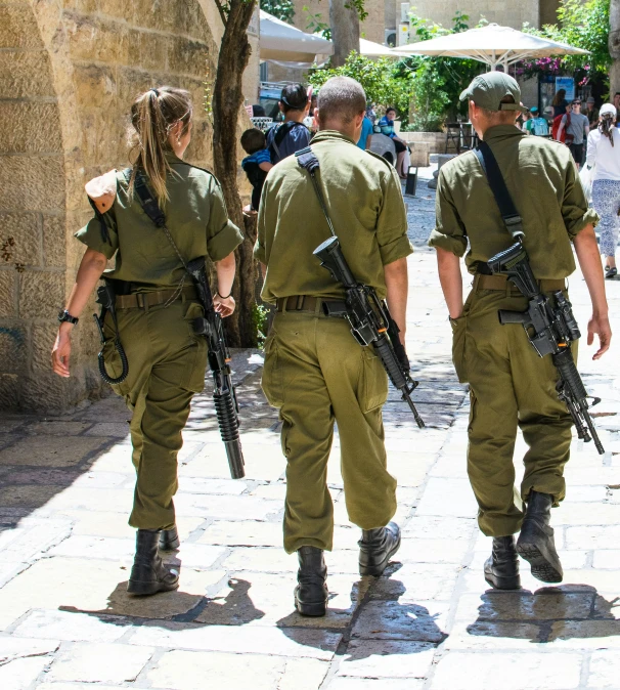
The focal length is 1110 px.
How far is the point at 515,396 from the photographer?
395cm

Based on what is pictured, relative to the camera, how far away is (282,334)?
3.82 m

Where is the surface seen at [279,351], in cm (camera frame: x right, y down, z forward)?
(-10, 2, 385)

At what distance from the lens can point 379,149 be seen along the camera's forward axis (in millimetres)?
16266

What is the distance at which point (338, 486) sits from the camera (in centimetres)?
523

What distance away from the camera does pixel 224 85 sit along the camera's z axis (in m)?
7.53

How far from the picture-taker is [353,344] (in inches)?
148

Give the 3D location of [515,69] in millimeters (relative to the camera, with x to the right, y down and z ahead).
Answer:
(5258, -7068, 28406)

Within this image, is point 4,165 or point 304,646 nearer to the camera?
point 304,646

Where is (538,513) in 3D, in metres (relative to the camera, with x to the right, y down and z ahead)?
(0.79, 0.58, 3.84)

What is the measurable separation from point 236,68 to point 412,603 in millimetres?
4639

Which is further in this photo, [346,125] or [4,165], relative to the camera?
[4,165]

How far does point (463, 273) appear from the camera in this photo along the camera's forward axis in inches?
440

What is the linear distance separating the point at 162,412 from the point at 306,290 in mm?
743

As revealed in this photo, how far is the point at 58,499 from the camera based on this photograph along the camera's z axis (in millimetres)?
5074

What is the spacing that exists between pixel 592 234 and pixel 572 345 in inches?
15.5

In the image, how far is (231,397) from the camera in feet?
13.6

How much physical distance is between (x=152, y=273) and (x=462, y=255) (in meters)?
1.12

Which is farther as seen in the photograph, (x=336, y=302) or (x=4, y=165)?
(x=4, y=165)

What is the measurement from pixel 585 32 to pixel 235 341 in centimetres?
2027

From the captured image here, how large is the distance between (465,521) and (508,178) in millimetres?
1599
